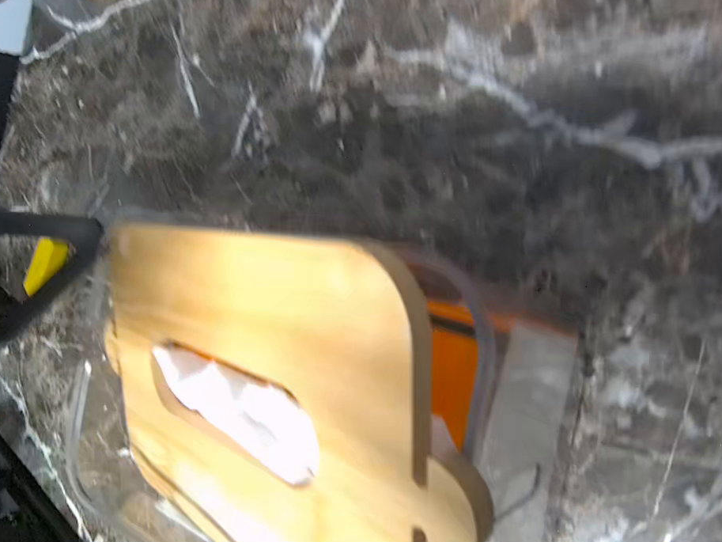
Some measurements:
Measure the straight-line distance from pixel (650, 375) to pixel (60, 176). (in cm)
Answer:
51.2 centimetres
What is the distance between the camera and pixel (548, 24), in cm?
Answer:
23.9 centimetres
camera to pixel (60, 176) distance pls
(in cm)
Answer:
50.1 centimetres
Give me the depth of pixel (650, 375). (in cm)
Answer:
19.7 centimetres
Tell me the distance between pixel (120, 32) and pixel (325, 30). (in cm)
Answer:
24.9 centimetres
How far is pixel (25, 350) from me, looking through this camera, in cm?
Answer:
50.1 centimetres
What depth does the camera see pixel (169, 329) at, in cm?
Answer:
19.7 centimetres
